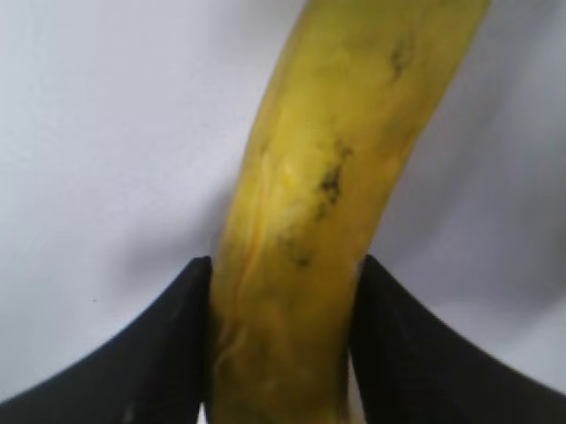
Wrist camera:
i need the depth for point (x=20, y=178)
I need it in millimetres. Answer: 140 millimetres
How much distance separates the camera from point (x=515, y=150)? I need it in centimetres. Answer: 12.4 centimetres
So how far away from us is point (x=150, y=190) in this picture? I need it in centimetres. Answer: 13.6 centimetres
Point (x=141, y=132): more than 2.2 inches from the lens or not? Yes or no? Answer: yes
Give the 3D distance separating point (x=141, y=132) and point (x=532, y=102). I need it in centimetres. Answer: 11.4 centimetres
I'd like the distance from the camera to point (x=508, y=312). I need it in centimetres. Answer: 13.2 centimetres
